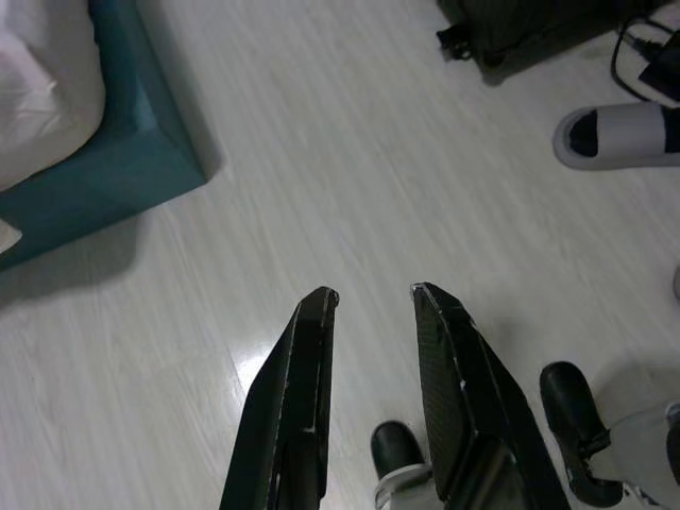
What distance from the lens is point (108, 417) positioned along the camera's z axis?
0.673 metres

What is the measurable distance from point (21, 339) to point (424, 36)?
2.954 ft

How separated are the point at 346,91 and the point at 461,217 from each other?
0.321m

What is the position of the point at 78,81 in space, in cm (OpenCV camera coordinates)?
(-29.1, -18.5, 47.2)

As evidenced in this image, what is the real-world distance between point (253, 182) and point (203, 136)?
141mm

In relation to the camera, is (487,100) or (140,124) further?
(487,100)

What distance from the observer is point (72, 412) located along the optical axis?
2.233 feet

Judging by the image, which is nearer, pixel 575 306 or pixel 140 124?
pixel 140 124

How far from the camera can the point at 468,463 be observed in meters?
0.070

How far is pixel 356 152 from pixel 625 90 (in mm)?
494

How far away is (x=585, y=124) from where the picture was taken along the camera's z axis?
71.6cm

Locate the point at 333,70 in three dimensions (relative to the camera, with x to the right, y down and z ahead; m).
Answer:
(-0.019, -0.344, 0.825)

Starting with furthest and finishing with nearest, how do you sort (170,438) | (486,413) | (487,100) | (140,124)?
1. (487,100)
2. (170,438)
3. (140,124)
4. (486,413)

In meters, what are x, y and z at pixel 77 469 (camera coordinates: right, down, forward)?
(-0.409, 0.338, 0.657)

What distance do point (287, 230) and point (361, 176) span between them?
15.8 cm

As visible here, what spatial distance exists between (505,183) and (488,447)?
71.7cm

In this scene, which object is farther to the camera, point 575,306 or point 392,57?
point 392,57

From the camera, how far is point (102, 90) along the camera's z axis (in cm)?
52.8

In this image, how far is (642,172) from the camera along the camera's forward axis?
71.5 centimetres

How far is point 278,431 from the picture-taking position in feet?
0.213

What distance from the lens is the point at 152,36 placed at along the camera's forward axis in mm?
882

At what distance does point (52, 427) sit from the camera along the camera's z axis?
67.8 cm

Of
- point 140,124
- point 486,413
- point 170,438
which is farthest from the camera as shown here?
point 170,438
